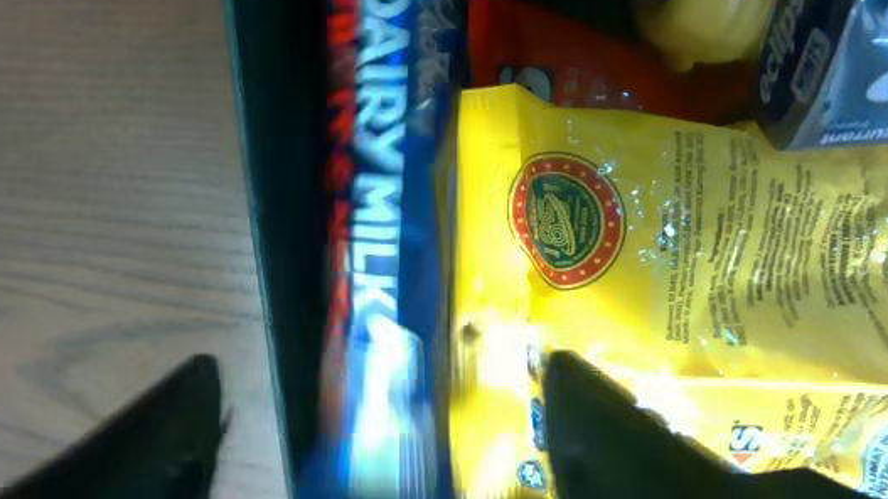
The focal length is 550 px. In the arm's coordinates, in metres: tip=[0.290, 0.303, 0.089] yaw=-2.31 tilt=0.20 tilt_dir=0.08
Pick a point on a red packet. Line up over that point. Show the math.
Red packet: pixel (550, 63)
Going straight down, the gripper lands at: (420, 211)
Offset right in the image ≈ 0.034 m
Offset up in the image ≈ 0.054 m
Image right, in the arm's axes = (cos(yaw), sin(yaw)) = (cos(-2.31), sin(-2.31)) = (-0.674, -0.739)
Image up, in the arm's axes = (-sin(yaw), cos(yaw)) = (0.739, -0.674)
Move = offset right × image right + offset up × image up = 0.034 × (-0.674, -0.739) + 0.054 × (0.739, -0.674) = (0.017, -0.062) m
Target = tip + move = (0.290, 0.303) + (0.017, -0.062) = (0.307, 0.241) m
Length of the move = √(0.017² + (-0.062)²) = 0.064 m
Lined up to begin with (within 0.02 m)? 0.064 ≥ 0.02, so no
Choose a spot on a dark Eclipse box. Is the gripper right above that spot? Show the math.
Dark Eclipse box: pixel (853, 48)
Going straight down, the gripper lands at: (420, 211)
Offset right in the image ≈ 0.073 m
Offset up in the image ≈ 0.060 m
Image right, in the arm's axes = (cos(yaw), sin(yaw)) = (cos(-2.31), sin(-2.31)) = (-0.674, -0.739)
Image up, in the arm's axes = (-sin(yaw), cos(yaw)) = (0.739, -0.674)
Move = offset right × image right + offset up × image up = 0.073 × (-0.674, -0.739) + 0.060 × (0.739, -0.674) = (-0.005, -0.094) m
Target = tip + move = (0.290, 0.303) + (-0.005, -0.094) = (0.285, 0.209) m
Length of the move = √((-0.005)² + (-0.094)²) = 0.094 m
Lined up (within 0.02 m)? 0.094 ≥ 0.02, so no
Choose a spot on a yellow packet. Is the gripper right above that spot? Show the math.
Yellow packet: pixel (684, 282)
Going straight down, the gripper lands at: (420, 211)
Offset right in the image ≈ 0.059 m
Offset up in the image ≈ 0.013 m (as if seen from straight overhead; perspective puts the point's pixel below the landing spot)
Image right, in the arm's axes = (cos(yaw), sin(yaw)) = (cos(-2.31), sin(-2.31)) = (-0.674, -0.739)
Image up, in the arm's axes = (-sin(yaw), cos(yaw)) = (0.739, -0.674)
Move = offset right × image right + offset up × image up = 0.059 × (-0.674, -0.739) + 0.013 × (0.739, -0.674) = (-0.030, -0.052) m
Target = tip + move = (0.290, 0.303) + (-0.030, -0.052) = (0.260, 0.251) m
Length of the move = √((-0.030)² + (-0.052)²) = 0.060 m
Lined up (within 0.02 m)? 0.060 ≥ 0.02, so no
